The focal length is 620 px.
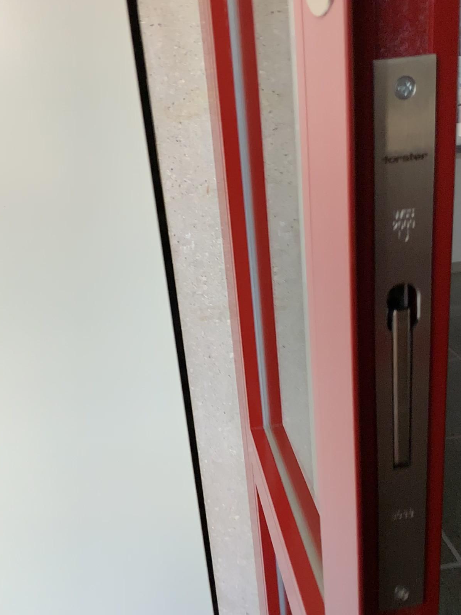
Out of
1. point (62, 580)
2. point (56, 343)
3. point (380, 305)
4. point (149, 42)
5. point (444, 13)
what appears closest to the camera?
point (444, 13)

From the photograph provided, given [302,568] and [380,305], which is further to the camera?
[302,568]

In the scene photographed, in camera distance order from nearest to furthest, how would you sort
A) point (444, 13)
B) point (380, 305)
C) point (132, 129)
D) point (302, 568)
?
point (444, 13) < point (380, 305) < point (302, 568) < point (132, 129)

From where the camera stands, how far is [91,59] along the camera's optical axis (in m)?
0.95

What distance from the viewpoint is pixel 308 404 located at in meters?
0.57

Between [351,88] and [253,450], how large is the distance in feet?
2.11

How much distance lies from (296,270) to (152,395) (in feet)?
1.28

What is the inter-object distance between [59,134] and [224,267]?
35cm

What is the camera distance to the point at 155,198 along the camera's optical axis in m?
1.02

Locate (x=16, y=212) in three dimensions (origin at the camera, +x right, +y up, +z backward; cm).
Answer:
(-36, 16, -101)

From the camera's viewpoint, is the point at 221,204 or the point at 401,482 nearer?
the point at 401,482

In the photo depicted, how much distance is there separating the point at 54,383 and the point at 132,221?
0.34m

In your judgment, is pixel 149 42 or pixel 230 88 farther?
pixel 149 42

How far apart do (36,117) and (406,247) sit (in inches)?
31.9

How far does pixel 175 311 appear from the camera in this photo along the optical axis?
1129 mm

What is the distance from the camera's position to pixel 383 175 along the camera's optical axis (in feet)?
0.95

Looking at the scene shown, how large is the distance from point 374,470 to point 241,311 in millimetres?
483

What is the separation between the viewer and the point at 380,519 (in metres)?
0.36

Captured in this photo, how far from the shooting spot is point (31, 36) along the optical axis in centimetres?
93

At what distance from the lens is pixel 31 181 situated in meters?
1.00

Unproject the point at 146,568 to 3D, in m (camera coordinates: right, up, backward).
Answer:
(-0.18, -0.55, -1.29)

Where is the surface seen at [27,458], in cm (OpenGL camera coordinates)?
(-39, -29, -117)

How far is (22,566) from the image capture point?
1255mm
